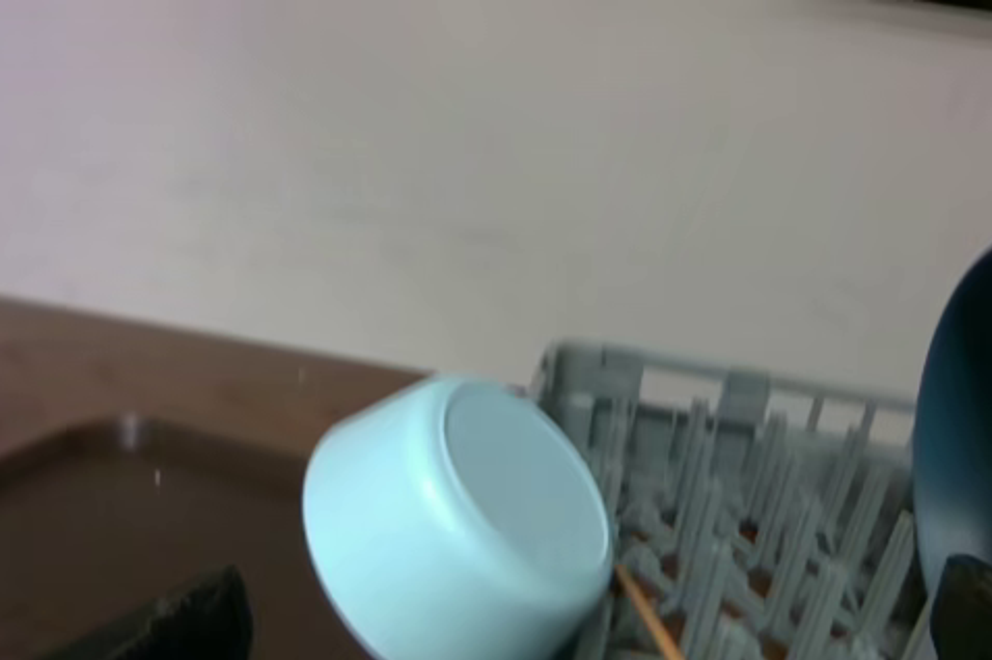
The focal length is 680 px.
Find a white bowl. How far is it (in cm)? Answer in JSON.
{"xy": [457, 526], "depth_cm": 19.8}
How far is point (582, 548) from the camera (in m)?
0.235
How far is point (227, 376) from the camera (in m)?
0.577
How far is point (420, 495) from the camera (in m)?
0.201
